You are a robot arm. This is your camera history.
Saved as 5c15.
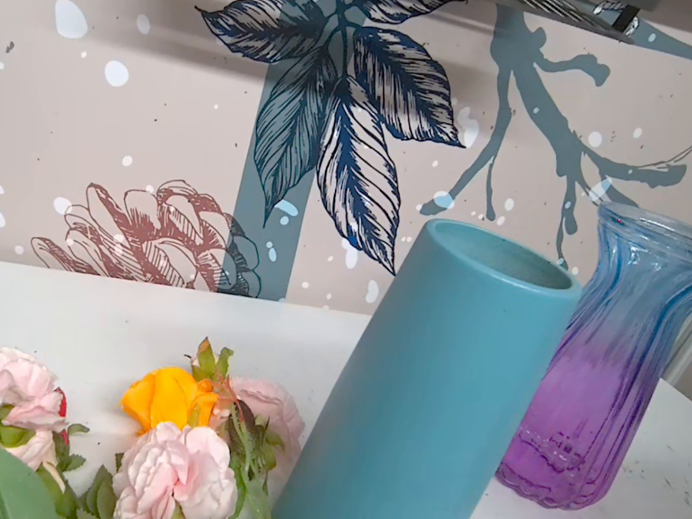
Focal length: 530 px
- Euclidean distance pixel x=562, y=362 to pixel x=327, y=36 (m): 0.36
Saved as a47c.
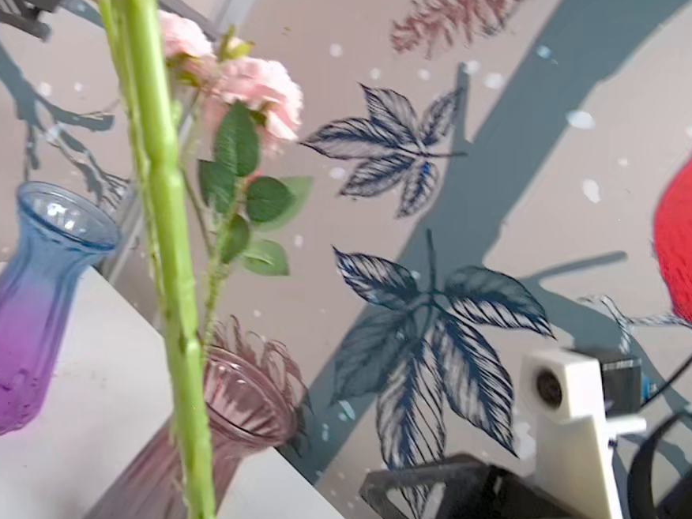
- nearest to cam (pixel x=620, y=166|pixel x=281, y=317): pixel x=620, y=166
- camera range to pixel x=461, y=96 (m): 0.74
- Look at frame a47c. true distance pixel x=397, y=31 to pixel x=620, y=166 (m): 0.30
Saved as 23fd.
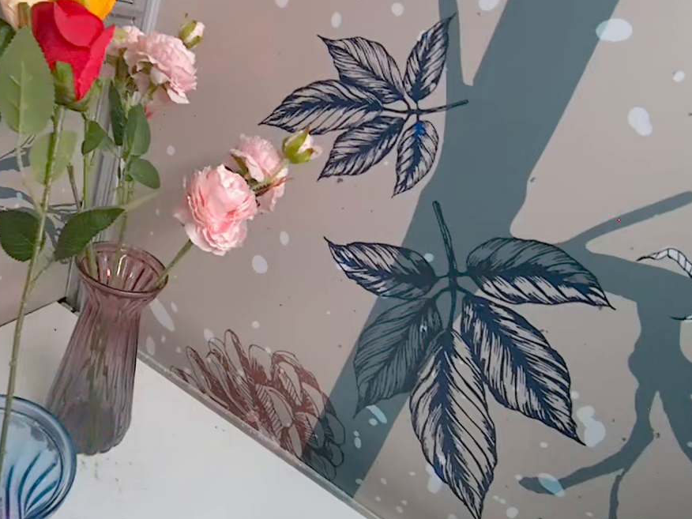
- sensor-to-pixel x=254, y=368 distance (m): 0.75
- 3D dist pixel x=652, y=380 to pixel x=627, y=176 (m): 0.19
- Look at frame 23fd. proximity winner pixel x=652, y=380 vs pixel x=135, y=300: pixel x=135, y=300
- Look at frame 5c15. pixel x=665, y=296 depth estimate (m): 0.44
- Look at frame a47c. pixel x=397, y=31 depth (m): 0.76
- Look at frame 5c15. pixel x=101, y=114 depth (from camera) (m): 0.51
